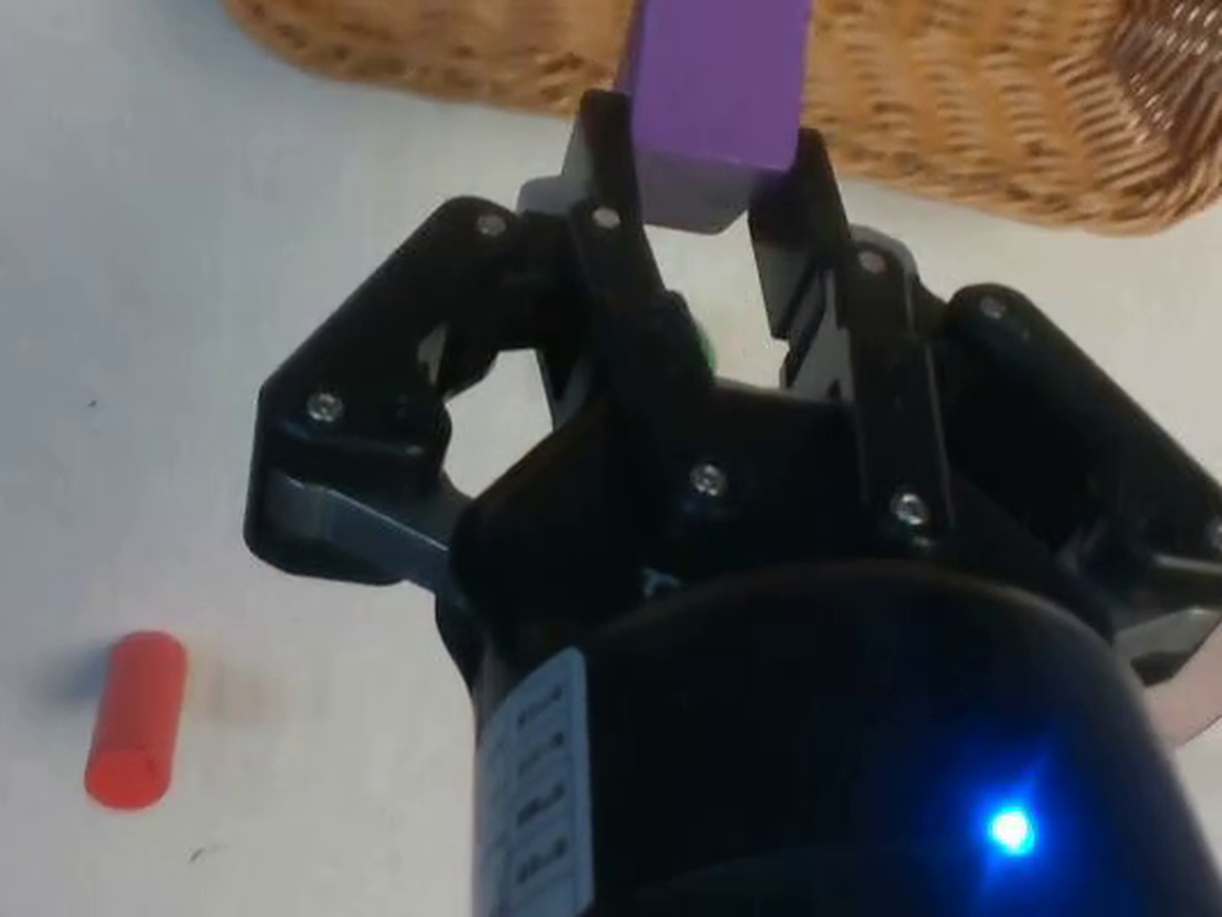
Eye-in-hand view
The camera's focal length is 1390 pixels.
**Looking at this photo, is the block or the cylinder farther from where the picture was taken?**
cylinder

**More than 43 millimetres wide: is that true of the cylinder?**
No.

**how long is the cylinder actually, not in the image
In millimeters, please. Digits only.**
66

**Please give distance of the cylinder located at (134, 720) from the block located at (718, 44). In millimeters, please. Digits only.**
351

